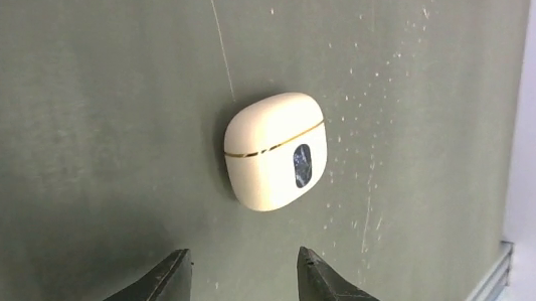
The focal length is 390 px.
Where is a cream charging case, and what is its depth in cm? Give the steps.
Position in the image: (277, 138)
Endpoints: (264, 100), (290, 202)
Size in the image = sqrt((290 - 264)^2 + (202 - 100)^2) = 105 px
True size: about 4.3 cm
Distance from the camera = focal length * true size / size in the image = 390 * 4.3 / 105 = 16.0 cm
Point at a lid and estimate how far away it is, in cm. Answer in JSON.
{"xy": [279, 118], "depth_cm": 15.4}
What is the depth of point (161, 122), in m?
0.14
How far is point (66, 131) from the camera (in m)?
0.12
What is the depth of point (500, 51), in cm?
42.3
